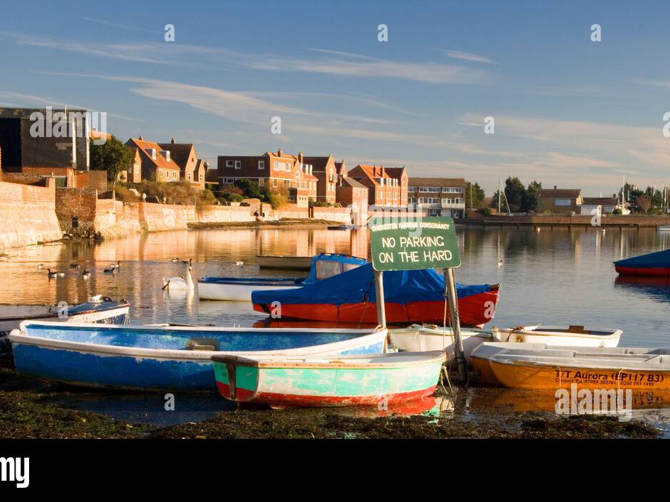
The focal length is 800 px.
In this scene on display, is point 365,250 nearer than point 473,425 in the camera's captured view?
No

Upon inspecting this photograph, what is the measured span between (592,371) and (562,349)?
3.39 feet

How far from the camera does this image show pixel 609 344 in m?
17.0

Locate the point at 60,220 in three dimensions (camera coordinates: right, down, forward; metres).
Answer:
(-20.55, -2.29, 61.31)

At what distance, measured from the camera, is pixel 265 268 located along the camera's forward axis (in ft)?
141

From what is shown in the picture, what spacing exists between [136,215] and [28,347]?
6265 cm

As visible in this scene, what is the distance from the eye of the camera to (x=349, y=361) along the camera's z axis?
13635mm

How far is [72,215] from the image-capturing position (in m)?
61.4

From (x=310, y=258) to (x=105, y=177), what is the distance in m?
37.6

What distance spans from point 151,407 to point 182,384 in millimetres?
886

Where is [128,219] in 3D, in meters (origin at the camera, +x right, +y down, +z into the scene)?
(-18.48, -2.80, 72.77)

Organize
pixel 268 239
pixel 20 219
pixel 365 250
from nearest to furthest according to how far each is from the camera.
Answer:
pixel 20 219
pixel 365 250
pixel 268 239

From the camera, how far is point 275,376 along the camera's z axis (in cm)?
1265

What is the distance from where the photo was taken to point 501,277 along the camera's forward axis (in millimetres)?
41571

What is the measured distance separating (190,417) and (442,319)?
10.5m

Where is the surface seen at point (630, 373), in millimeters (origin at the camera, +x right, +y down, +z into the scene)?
(5384, 2229, 14244)

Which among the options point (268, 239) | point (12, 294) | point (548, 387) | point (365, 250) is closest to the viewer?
point (548, 387)

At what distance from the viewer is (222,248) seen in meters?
60.6

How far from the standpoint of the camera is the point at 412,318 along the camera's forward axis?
22.5m

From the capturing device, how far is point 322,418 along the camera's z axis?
12.4m

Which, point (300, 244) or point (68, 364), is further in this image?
point (300, 244)

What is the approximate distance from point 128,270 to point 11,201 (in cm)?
1530

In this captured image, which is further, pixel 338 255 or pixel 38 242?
pixel 38 242
